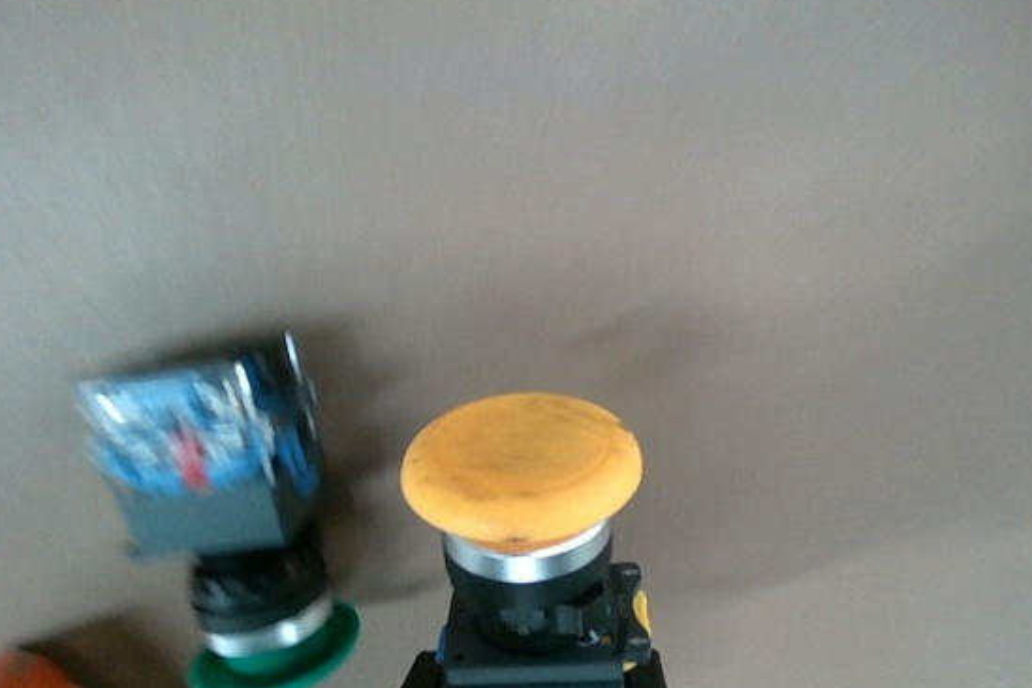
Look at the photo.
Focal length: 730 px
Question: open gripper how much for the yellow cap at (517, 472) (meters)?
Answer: 0.04

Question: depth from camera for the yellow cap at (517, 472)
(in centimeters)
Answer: 11

